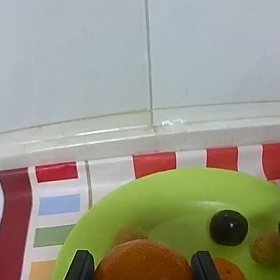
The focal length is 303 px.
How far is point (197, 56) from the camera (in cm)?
25.1
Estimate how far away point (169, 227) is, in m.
0.25
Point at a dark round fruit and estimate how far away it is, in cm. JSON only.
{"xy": [228, 228], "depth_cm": 21.8}
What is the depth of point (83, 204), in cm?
28.1
